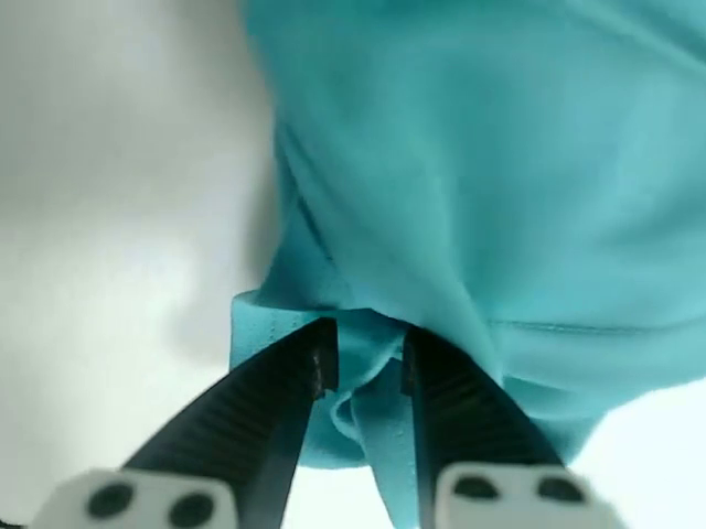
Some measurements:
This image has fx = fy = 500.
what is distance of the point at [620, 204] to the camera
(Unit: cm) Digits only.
13.9

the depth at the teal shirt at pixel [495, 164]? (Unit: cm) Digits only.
13.9

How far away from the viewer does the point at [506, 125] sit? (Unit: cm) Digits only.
13.5

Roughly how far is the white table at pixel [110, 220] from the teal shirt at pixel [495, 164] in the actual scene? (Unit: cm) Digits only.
11.5

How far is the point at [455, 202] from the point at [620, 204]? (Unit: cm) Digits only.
4.5

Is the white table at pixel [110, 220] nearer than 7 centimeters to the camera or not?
No

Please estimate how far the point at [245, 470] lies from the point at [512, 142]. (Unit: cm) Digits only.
10.6

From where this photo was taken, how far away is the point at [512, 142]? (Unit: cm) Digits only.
13.7

